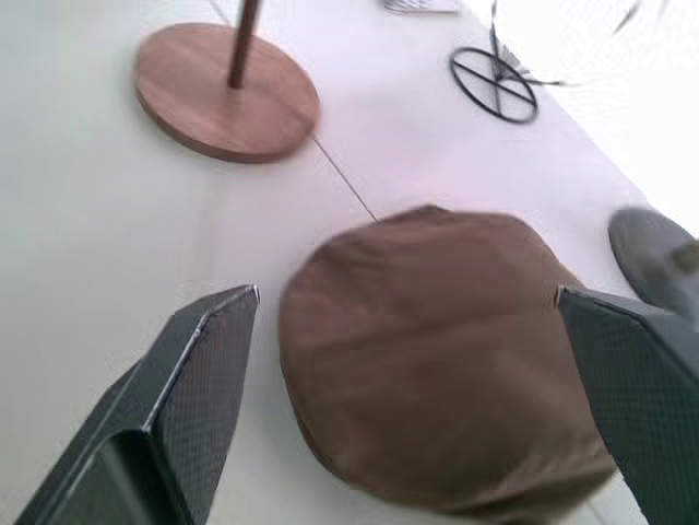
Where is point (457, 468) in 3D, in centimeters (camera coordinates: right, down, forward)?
(6.0, 10.9, 22.8)

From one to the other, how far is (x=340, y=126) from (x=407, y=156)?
0.227 feet

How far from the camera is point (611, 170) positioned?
0.562 meters

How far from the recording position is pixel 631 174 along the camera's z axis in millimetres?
575

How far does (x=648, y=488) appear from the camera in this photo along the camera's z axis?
6.9 cm

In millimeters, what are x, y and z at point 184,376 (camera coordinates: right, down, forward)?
(-24, 17, 63)

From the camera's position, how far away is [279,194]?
31.8cm

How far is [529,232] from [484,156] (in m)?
0.168

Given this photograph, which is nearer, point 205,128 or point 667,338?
point 667,338

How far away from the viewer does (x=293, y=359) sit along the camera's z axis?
0.237 m

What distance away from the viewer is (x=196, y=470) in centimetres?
6.5

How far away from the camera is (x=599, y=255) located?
17.83 inches

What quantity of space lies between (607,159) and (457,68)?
0.789 ft

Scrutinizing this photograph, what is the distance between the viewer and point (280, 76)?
1.215 feet

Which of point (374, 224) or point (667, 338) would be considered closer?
point (667, 338)

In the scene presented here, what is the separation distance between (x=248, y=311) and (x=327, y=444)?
152 millimetres

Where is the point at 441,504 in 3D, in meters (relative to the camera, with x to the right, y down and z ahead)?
(0.051, 0.126, 0.223)

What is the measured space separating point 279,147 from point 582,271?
0.319 meters

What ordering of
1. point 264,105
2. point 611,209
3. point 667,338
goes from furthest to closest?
point 611,209, point 264,105, point 667,338

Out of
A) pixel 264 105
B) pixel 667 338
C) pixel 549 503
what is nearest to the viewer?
pixel 667 338

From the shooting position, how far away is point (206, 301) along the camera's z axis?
0.084m

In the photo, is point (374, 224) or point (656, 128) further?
point (656, 128)
